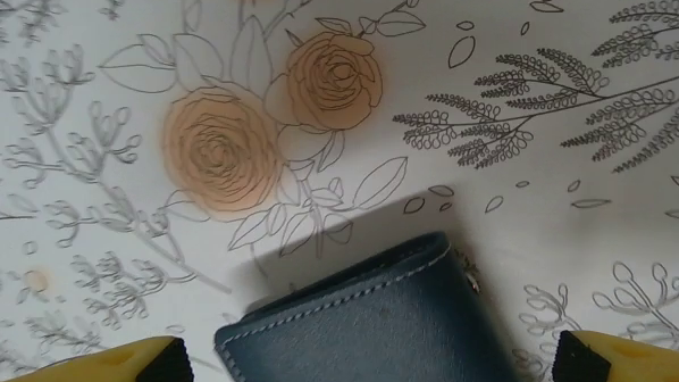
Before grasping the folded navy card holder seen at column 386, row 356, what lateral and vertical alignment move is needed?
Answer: right by 0.004 m, down by 0.019 m
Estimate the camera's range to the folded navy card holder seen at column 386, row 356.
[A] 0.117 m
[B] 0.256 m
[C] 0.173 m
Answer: A
